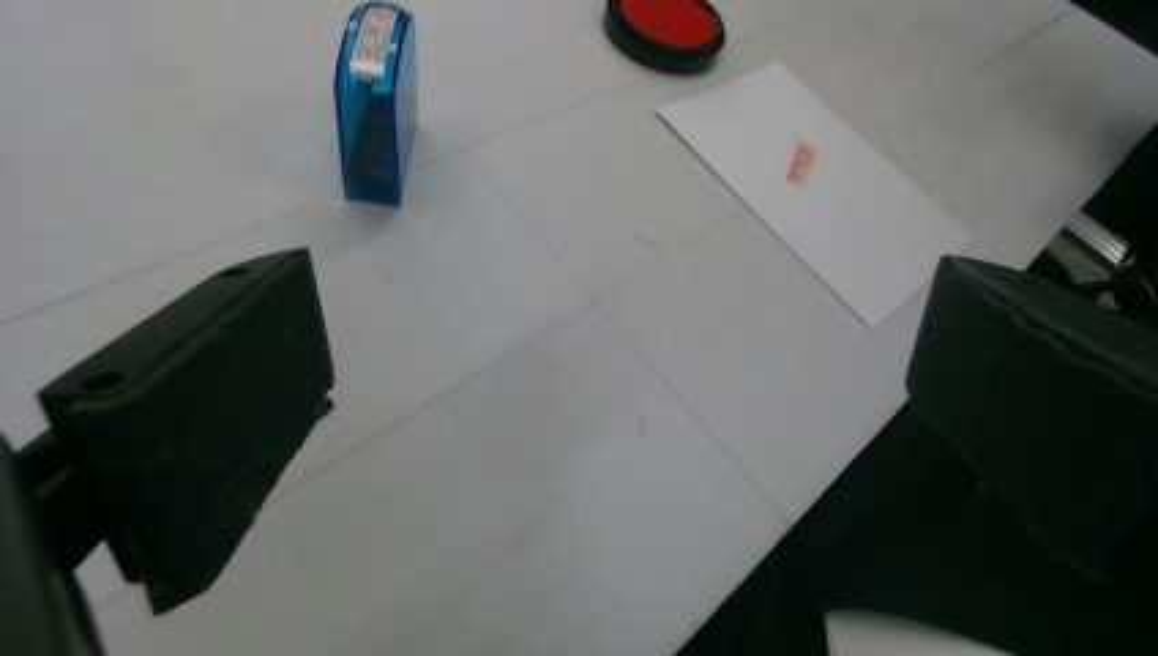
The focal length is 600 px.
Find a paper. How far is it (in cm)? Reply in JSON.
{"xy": [845, 211], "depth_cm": 29.5}
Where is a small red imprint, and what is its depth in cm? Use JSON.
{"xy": [801, 165], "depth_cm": 30.5}
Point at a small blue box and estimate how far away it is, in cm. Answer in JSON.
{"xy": [375, 83], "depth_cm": 19.6}
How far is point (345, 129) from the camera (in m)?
0.205
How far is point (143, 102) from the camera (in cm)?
22.9
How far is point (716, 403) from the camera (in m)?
0.222
